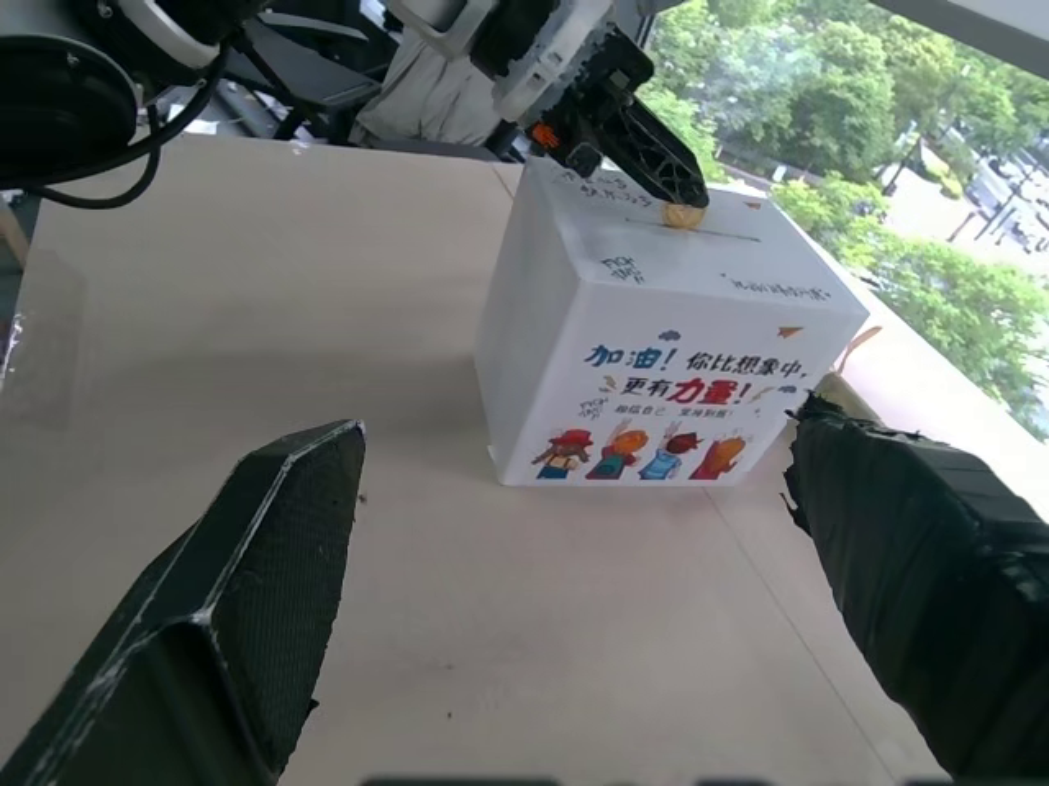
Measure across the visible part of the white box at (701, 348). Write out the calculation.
Actual size ≈ 22.8 cm
Edges: (484, 316), (828, 368)
Size in pixels = sqrt((828 - 484)^2 + (368 - 316)^2) = 348 px
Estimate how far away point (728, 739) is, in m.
0.308
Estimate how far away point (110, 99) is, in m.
0.264
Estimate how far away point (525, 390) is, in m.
0.385
